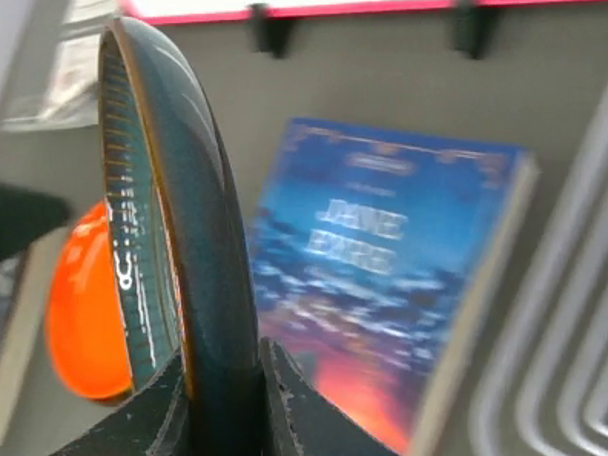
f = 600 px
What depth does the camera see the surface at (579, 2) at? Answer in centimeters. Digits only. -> 32.2
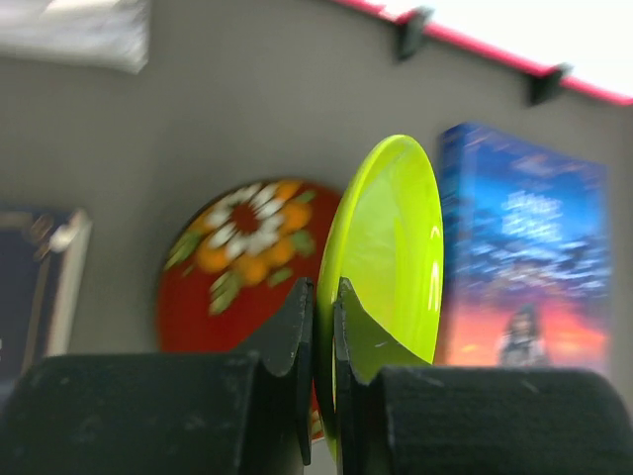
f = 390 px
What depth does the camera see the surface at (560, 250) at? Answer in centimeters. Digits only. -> 30.7
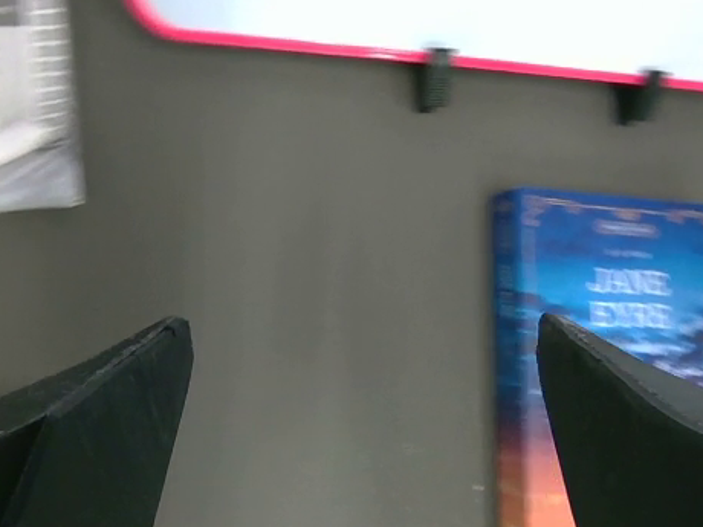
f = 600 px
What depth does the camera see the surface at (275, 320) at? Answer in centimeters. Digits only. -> 30.4
